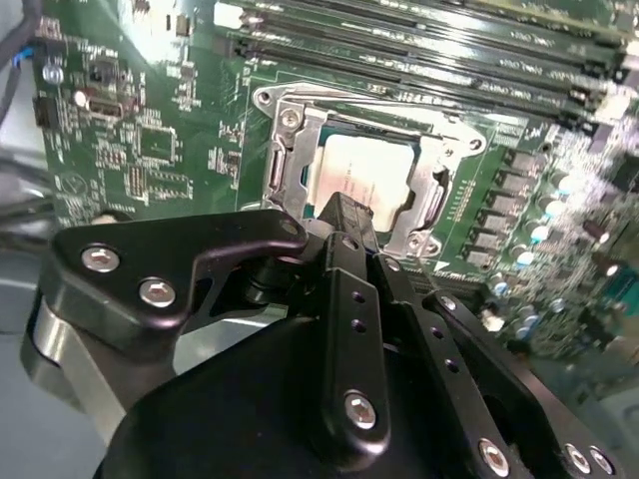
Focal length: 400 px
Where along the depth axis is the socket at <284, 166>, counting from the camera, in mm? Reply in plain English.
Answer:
The z-distance from the camera to the socket at <284, 166> is 178mm.
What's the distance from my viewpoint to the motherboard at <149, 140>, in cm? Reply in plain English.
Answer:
The motherboard at <149, 140> sits 17.8cm from the camera.
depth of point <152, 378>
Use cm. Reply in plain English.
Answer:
The camera is separated from point <152, 378> by 6.8cm.
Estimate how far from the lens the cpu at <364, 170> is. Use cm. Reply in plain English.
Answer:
The cpu at <364, 170> appears at a camera distance of 17.5cm.
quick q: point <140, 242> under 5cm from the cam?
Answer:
No.
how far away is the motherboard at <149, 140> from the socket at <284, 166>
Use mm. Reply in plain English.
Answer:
The 3D distance between the socket at <284, 166> and the motherboard at <149, 140> comes to 62mm.
